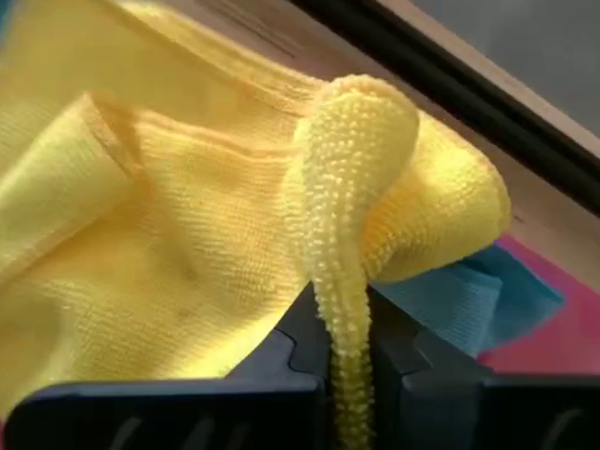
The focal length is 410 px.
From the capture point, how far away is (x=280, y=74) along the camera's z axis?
0.537 ft

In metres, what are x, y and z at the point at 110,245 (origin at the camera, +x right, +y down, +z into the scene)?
(-0.073, 0.008, 0.155)

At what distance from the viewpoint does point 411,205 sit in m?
0.110

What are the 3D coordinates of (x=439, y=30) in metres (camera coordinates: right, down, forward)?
(0.079, -0.110, 0.230)

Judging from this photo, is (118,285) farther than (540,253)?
No

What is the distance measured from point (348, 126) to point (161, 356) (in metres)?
0.105

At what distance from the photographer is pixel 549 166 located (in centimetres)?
24.2

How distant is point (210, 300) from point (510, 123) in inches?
7.72

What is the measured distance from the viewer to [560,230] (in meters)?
0.250

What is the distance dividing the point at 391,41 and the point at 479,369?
21.3 centimetres

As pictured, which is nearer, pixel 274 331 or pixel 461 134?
pixel 274 331

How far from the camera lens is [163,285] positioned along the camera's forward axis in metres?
0.151

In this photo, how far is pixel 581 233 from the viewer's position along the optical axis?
251mm

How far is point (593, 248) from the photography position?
0.251 metres

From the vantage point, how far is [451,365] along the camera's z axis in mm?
62

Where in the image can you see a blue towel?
[481, 300]

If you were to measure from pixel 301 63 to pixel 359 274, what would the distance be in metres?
0.184

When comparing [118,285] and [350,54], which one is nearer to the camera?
[118,285]
